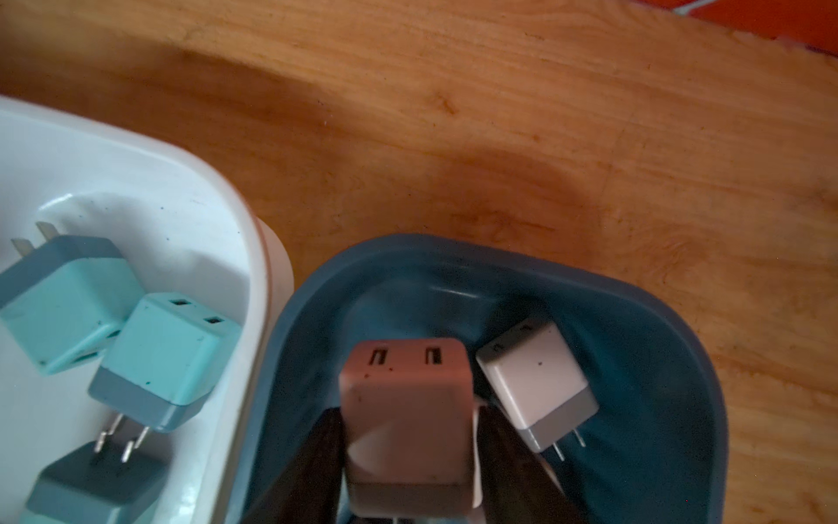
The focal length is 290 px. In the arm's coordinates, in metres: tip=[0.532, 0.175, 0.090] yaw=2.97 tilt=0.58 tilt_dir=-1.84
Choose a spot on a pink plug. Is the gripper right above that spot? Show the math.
Pink plug: pixel (404, 390)
Going straight down, the gripper lands at: (411, 423)
Offset right in the picture ~ -0.004 m
Offset up in the picture ~ 0.015 m
Picture right, in the arm's axes = (cos(yaw), sin(yaw)) = (cos(2.97), sin(2.97)) = (-0.985, 0.171)
Picture up, in the arm's axes = (-sin(yaw), cos(yaw)) = (-0.171, -0.985)
Move = offset right * picture right + offset up * picture up = -0.004 * (-0.985, 0.171) + 0.015 * (-0.171, -0.985) = (0.001, -0.015) m
Target = tip + move = (0.532, 0.175) + (0.001, -0.015) = (0.533, 0.160) m
Distance to move = sqrt(0.001**2 + (-0.015)**2) = 0.015 m
Lined up (within 0.02 m)? 0.015 < 0.02, so yes
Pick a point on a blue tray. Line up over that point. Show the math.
Blue tray: pixel (635, 318)
Going straight down, the gripper lands at: (411, 423)
Offset right in the picture ~ 0.086 m
Offset up in the picture ~ 0.031 m
Picture right, in the arm's axes = (cos(yaw), sin(yaw)) = (cos(2.97), sin(2.97)) = (-0.985, 0.171)
Picture up, in the arm's axes = (-sin(yaw), cos(yaw)) = (-0.171, -0.985)
Move = offset right * picture right + offset up * picture up = 0.086 * (-0.985, 0.171) + 0.031 * (-0.171, -0.985) = (-0.090, -0.016) m
Target = tip + move = (0.532, 0.175) + (-0.090, -0.016) = (0.442, 0.159) m
Distance to move = sqrt((-0.090)**2 + (-0.016)**2) = 0.091 m
Lined up already (within 0.02 m)? 0.091 >= 0.02, so no
